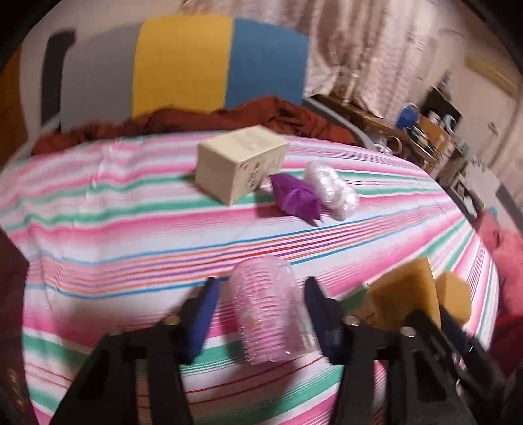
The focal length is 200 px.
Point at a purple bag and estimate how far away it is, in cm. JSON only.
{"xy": [297, 196], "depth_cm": 18.4}
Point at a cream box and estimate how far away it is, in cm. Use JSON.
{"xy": [242, 163], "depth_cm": 16.8}
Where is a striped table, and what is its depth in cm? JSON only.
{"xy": [131, 229], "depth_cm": 15.1}
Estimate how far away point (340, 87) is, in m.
0.899
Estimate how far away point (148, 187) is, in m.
0.190
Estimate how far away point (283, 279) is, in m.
0.116
